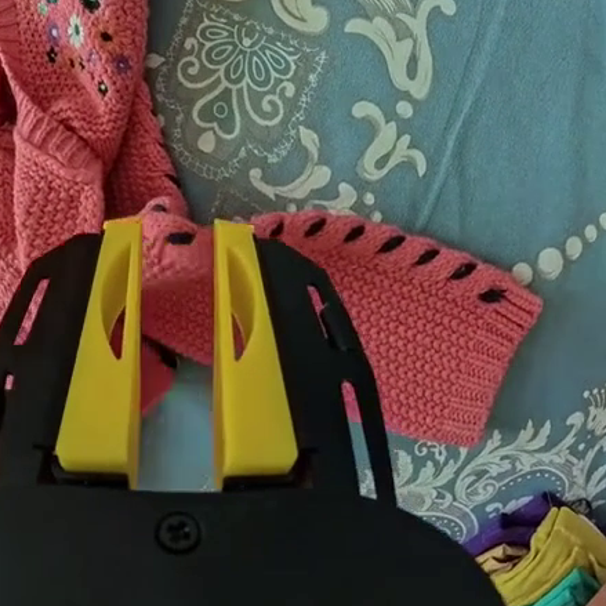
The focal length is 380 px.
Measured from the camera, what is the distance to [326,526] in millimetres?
56

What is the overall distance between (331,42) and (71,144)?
0.544 ft

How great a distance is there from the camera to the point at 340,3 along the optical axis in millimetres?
179

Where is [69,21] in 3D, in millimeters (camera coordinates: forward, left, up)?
(163, 134, 173)

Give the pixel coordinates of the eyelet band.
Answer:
[392,245]

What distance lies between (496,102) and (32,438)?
0.248m

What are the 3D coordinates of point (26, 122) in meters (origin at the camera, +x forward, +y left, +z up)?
(0.173, 0.163, 0.107)

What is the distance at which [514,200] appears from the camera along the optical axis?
8.25 inches

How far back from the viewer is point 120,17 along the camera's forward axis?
0.158 meters

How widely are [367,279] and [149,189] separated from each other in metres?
0.142

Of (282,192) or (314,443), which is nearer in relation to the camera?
(314,443)

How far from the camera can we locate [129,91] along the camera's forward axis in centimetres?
18.5

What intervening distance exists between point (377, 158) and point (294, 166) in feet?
0.158

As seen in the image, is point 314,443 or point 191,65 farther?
point 191,65

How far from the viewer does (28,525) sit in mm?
42

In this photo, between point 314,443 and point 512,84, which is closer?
point 314,443

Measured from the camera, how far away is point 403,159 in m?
0.210

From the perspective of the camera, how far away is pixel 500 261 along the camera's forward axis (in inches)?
8.74
